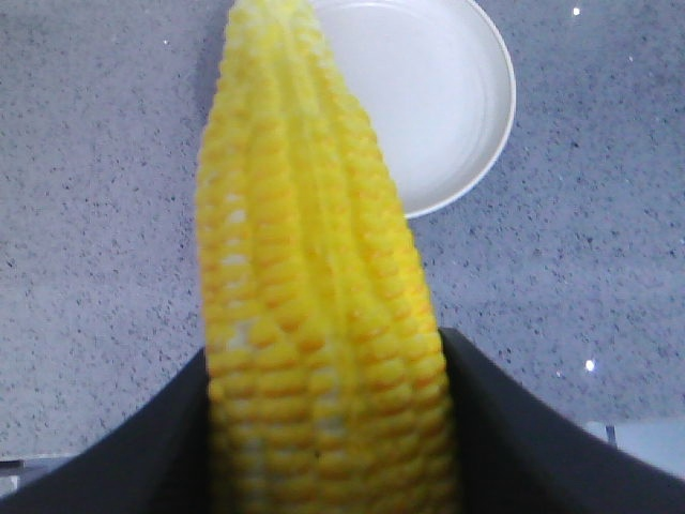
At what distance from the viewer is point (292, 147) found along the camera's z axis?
9.1 cm

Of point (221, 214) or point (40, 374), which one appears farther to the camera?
point (40, 374)

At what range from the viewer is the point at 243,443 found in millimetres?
86

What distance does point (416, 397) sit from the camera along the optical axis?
89mm

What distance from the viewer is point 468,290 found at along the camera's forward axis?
0.355 metres

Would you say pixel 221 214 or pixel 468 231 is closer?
pixel 221 214

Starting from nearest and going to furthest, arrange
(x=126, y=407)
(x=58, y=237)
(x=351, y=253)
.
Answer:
(x=351, y=253) → (x=126, y=407) → (x=58, y=237)

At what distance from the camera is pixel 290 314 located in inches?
3.37

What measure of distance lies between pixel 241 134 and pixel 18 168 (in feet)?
1.150

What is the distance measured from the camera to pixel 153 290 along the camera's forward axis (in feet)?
1.164

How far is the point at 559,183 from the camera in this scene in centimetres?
37.6

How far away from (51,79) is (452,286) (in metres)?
0.328

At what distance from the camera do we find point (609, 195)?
0.374m

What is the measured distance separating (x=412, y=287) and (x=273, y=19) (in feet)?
0.184

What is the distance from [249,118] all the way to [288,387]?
0.046 m

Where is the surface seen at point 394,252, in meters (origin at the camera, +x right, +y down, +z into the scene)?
(0.012, 0.003, 0.094)

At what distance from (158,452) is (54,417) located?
1.024 ft

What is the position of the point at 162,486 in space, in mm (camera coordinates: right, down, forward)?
(-21, 32, 68)

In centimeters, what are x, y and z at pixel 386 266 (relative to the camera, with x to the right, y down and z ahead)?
(1.0, 0.5, 9.2)

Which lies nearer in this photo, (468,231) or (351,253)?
(351,253)

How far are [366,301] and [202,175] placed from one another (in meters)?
0.038

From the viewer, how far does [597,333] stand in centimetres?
34.9

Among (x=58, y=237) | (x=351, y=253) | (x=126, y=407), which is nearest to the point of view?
(x=351, y=253)
